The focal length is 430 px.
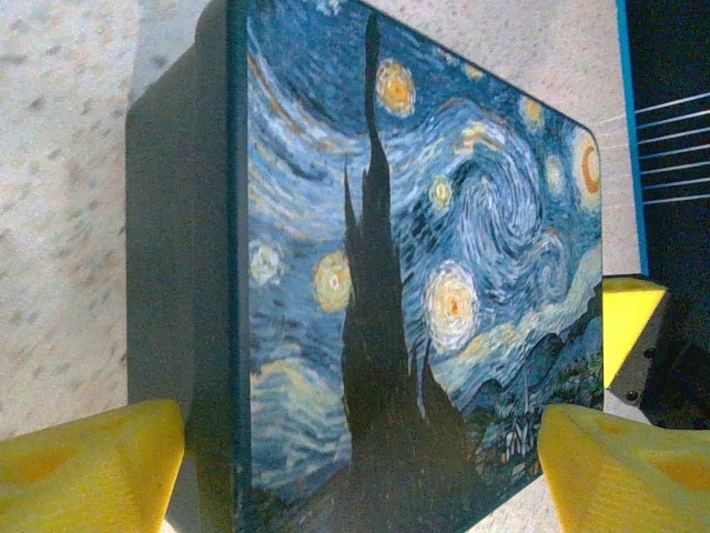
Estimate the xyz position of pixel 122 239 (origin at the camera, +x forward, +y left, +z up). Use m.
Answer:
(0.127, 0.069, 0.008)

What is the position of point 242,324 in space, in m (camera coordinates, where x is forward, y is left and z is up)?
(0.070, 0.018, -0.010)

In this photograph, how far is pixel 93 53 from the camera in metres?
0.122

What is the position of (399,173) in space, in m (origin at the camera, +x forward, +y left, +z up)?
(0.096, -0.010, 0.020)

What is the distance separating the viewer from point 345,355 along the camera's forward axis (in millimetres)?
85

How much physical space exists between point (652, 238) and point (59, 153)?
61.6 cm

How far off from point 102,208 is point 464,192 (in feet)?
0.334

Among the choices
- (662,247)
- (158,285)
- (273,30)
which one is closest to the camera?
(273,30)

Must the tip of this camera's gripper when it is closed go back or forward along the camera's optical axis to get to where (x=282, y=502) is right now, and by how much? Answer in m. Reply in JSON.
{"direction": "back", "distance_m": 0.018}

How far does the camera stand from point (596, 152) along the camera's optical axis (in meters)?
0.179

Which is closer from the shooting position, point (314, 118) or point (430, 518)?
point (314, 118)

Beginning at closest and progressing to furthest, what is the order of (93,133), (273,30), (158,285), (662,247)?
1. (273,30)
2. (158,285)
3. (93,133)
4. (662,247)

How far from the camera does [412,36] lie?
99 millimetres

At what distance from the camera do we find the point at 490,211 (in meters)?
0.121

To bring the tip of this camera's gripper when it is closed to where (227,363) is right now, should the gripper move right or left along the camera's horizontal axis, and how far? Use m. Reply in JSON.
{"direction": "left", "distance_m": 0.022}

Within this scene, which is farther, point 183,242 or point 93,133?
point 93,133

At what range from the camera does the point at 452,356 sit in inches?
4.24

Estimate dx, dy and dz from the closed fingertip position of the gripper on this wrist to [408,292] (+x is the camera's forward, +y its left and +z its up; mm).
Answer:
(4, -11, 28)

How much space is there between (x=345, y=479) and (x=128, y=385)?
0.072m

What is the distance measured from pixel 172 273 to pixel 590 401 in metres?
0.161

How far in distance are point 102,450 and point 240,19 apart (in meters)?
0.073

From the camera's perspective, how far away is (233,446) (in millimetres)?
70

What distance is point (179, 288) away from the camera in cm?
9.0

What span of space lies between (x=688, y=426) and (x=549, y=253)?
120mm

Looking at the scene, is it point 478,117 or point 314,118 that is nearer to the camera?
point 314,118

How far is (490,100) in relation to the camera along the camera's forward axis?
12.1cm

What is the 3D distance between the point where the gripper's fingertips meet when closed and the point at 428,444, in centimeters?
2.0
